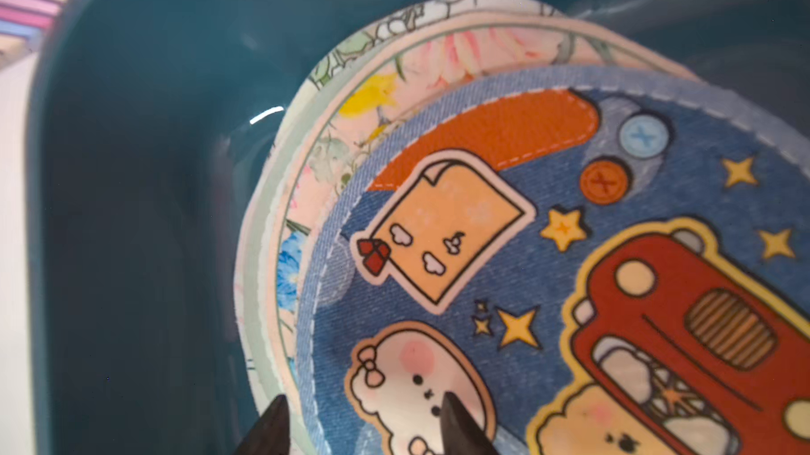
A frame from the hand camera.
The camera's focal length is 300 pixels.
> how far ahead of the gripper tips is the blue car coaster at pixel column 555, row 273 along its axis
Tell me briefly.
1.8 cm forward.
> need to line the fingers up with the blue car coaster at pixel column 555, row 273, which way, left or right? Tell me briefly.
Right.
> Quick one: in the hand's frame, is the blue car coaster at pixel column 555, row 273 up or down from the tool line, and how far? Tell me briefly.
3.6 cm up in the tool frame.
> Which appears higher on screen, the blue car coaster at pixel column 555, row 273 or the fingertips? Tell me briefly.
The blue car coaster at pixel column 555, row 273 is higher in the picture.
